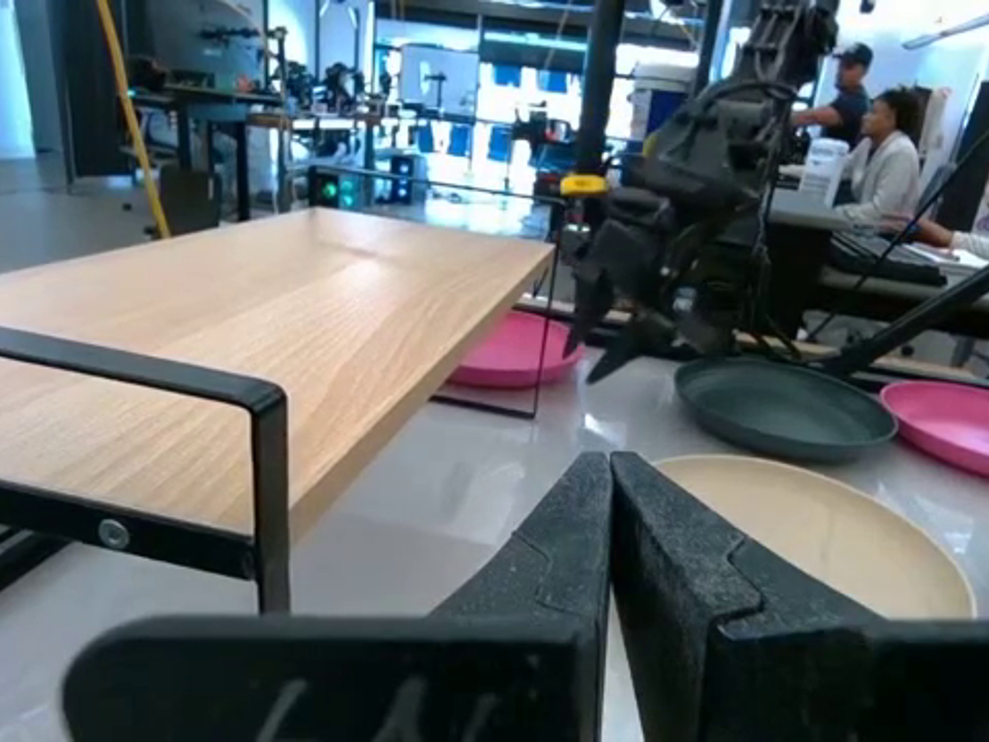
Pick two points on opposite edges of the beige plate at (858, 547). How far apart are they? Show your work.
Real span ≈ 18.0 cm
Edge pixels: (699, 456), (975, 612)
Span in the image = √((975 − 699)² + (612 − 456)²) = 317 px
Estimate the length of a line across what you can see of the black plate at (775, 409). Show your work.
Real span ≈ 18.5 cm
Edge pixels: (679, 391), (896, 432)
Span in the image = √((896 − 679)² + (432 − 391)²) = 221 px
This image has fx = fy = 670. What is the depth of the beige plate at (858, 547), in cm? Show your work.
Distance = focal length × real span ÷ span in the image = 670 × 18.0 ÷ 317 = 38.0 cm
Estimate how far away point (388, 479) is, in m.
0.456
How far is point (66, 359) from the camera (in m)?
0.142
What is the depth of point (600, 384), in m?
0.655
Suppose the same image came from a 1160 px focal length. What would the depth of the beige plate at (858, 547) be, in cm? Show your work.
Distance = focal length × real span ÷ span in the image = 1160 × 18.0 ÷ 317 = 65.9 cm
